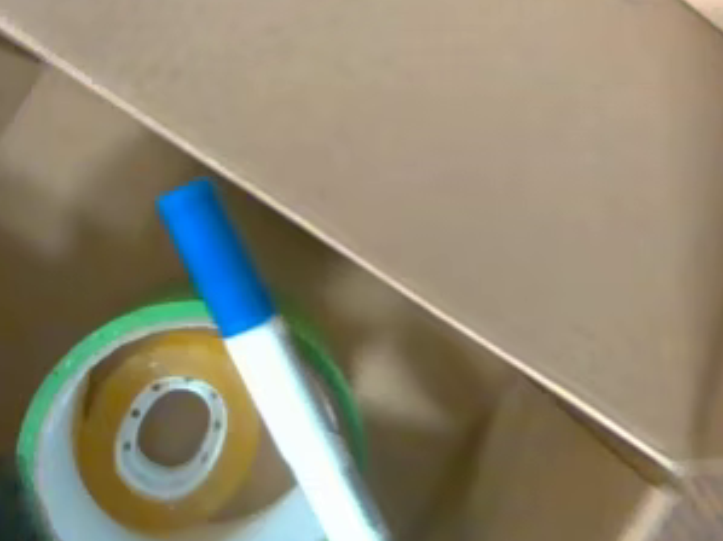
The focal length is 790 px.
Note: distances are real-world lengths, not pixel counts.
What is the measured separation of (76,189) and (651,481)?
18.4 cm

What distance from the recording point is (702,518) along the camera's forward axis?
0.956ft

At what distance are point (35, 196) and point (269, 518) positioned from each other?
0.125 meters

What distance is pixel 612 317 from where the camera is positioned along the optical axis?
175mm

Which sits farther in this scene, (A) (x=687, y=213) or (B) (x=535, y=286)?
(A) (x=687, y=213)

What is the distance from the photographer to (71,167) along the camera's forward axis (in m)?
0.246

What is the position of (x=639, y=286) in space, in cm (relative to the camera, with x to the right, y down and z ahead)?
(6.5, 0.4, 18.0)

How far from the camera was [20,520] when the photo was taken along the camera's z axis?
0.094 meters

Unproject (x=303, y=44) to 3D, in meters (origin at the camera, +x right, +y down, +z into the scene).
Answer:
(-0.012, -0.048, 0.165)

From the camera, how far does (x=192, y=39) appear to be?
0.509 ft

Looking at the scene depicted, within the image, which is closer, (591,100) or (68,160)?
(591,100)

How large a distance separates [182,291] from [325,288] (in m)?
0.046

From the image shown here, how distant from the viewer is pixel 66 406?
225 mm

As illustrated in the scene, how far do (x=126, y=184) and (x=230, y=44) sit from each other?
10.4cm

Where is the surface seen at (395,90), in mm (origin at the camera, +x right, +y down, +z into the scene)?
(8, -40, 170)

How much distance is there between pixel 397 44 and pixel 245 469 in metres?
0.153

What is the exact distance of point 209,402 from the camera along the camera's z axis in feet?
0.849

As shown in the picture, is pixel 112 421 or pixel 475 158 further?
pixel 112 421

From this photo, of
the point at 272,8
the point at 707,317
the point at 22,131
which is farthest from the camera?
the point at 22,131

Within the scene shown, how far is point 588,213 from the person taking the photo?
0.593ft

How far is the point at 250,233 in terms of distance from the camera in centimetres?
25.5

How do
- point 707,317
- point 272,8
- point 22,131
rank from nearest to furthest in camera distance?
point 272,8 → point 707,317 → point 22,131

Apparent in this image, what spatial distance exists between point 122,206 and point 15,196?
3.2cm
